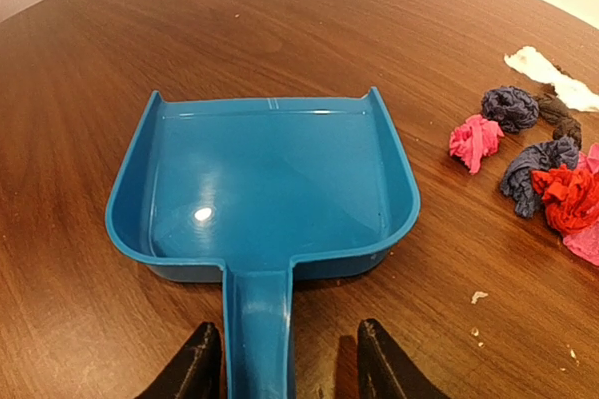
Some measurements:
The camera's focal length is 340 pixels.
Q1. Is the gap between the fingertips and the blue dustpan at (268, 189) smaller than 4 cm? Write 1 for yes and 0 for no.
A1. 0

